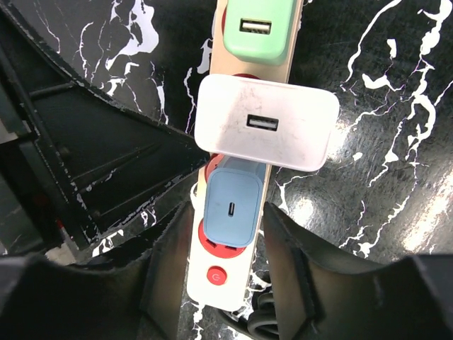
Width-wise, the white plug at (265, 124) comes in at 1.2 in.
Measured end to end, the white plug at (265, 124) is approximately 2.1 in.
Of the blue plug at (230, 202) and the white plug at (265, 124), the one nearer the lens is the white plug.
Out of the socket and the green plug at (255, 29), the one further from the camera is the socket.
